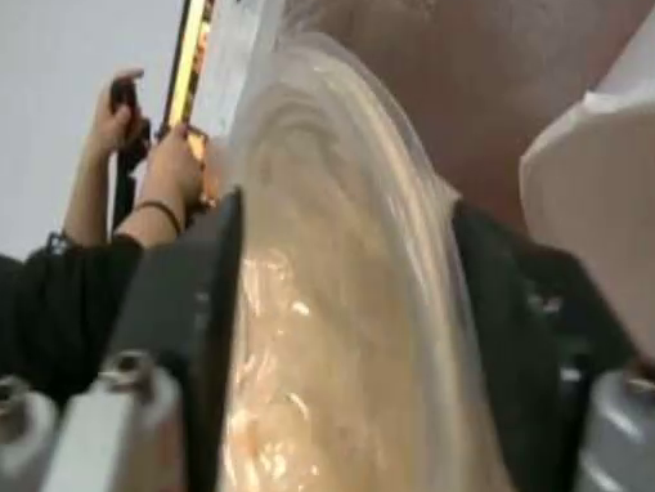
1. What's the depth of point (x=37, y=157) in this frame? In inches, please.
116 inches.
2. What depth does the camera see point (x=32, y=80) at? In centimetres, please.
311 centimetres.
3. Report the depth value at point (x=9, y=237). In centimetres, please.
276 centimetres.
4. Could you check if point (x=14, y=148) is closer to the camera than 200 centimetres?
Nope.
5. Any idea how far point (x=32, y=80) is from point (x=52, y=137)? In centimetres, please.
29 centimetres.
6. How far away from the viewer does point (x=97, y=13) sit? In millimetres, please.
3327 millimetres.
